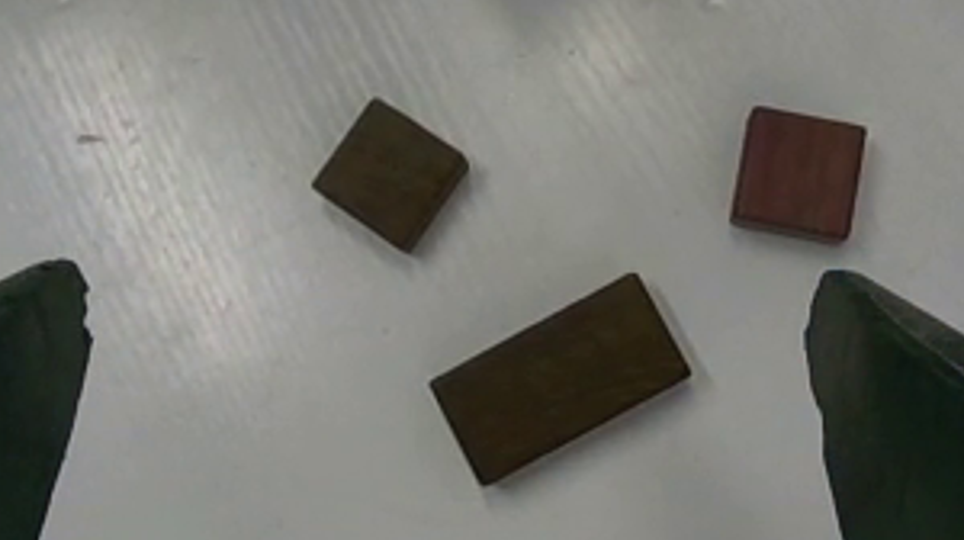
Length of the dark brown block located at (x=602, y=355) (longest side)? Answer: 5.8 cm
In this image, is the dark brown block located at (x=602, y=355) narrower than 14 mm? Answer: nope
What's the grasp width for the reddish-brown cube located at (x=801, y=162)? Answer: 3.0 cm
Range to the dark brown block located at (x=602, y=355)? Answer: 31.5 cm
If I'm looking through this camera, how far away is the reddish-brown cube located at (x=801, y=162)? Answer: 31.9 cm
